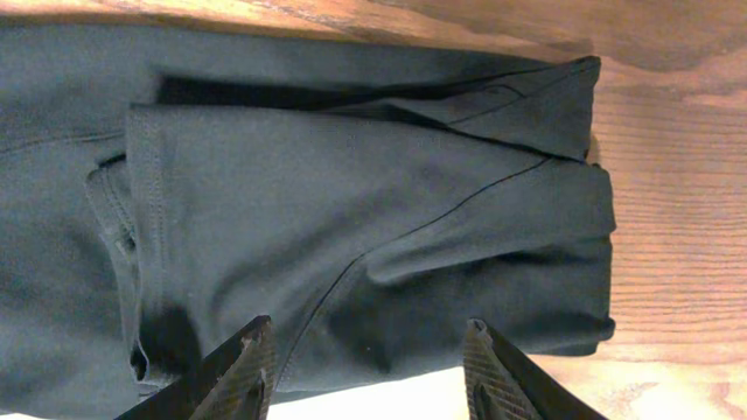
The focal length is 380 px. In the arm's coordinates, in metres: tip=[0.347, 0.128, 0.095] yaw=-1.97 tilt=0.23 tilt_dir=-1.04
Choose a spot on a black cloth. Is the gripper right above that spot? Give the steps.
Black cloth: pixel (346, 188)
Going straight down, the gripper lands at: (346, 240)
Offset right in the picture: about 0.000 m
Offset up in the picture: about 0.025 m
Picture right, in the arm's axes = (cos(yaw), sin(yaw)) = (cos(-1.97), sin(-1.97)) = (-0.389, -0.921)
Picture up, in the arm's axes = (-sin(yaw), cos(yaw)) = (0.921, -0.389)
Move = offset right * picture right + offset up * picture up = 0.000 * (-0.389, -0.921) + 0.025 * (0.921, -0.389) = (0.023, -0.010) m
Target = tip + move = (0.347, 0.128) + (0.023, -0.010) = (0.370, 0.118) m
Length of the move = sqrt(0.023^2 + (-0.010)^2) = 0.025 m
Lined up (within 0.02 m)? 0.025 >= 0.02, so no
